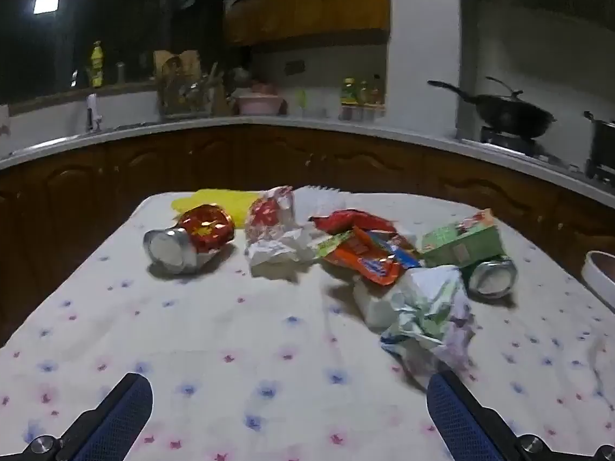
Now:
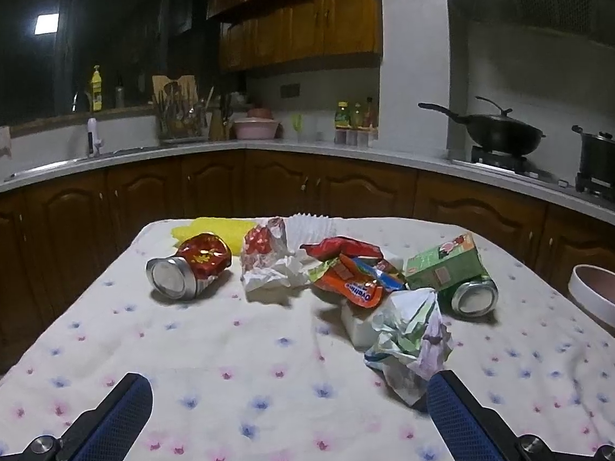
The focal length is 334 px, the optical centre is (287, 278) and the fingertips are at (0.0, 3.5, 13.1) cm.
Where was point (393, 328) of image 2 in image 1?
[414, 308]
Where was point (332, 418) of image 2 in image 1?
[347, 409]
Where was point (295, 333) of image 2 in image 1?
[304, 312]
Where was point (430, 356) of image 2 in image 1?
[456, 340]
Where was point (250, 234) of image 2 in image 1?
[255, 204]
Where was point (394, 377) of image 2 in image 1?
[415, 362]
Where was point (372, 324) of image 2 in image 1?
[390, 303]
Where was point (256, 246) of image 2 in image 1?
[261, 217]
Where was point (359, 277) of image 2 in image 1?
[374, 252]
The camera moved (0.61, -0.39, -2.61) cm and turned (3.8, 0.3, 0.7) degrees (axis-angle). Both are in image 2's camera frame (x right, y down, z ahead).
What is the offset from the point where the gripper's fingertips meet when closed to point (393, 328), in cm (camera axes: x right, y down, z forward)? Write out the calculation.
In image 1: (414, 308)
Lens distortion: too large to triangulate
Depth by eye ≈ 23.1 cm
Right of the camera ≈ 7.6 cm
Down from the camera ≈ 3.6 cm
From the fingertips = (right, down, depth) − fingertips = (7.6, 3.6, 23.1) − (0.0, 3.5, 13.1) = (7.6, 0.1, 10.0) cm
Between the fingers? no
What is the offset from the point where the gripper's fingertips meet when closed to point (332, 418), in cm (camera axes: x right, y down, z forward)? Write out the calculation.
In image 1: (347, 409)
Lens distortion: small
Without the rotation = (347, 409) rotated by (-3.8, -0.3, -0.7) degrees = (349, 434)
Parallax in x = 349 − 332 = 17 px
Pixels from centre = 349 − 287 = 62 px
Depth = (focal length × move right − pixels from centre × move ahead) ÷ parallax = (334 × 0.61 − 62 × (-2.61)) ÷ 17 = (203.74 − (-161.82)) ÷ 17 = 365.56 ÷ 17 = 21.5 cm
Right of the camera ≈ 3.1 cm
Down from the camera ≈ 9.7 cm
From the fingertips = (right, down, depth) − fingertips = (3.1, 9.7, 21.5) − (0.0, 3.5, 13.1) = (3.1, 6.2, 8.4) cm
Between the fingers? no
